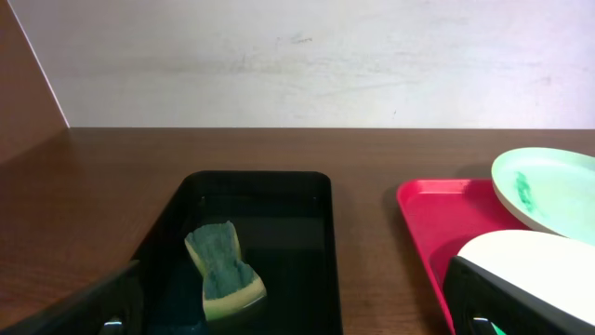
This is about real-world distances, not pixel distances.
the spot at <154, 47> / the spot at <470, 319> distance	63.6 centimetres
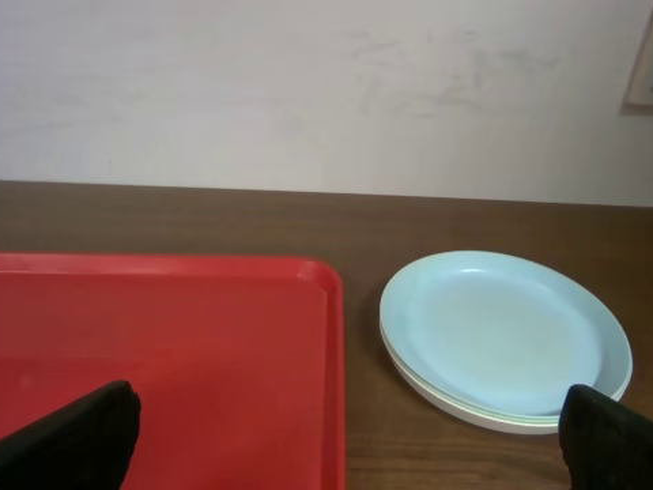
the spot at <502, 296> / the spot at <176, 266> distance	31.1 centimetres
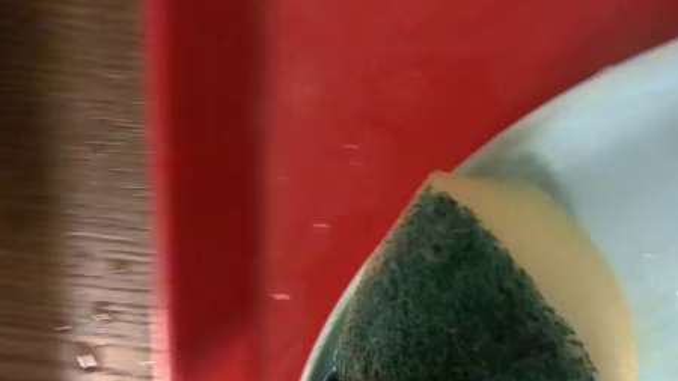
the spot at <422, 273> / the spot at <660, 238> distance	5.2 centimetres
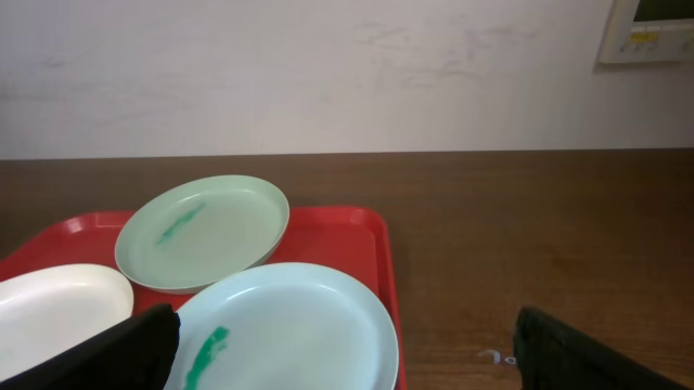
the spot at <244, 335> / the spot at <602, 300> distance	31.3 centimetres
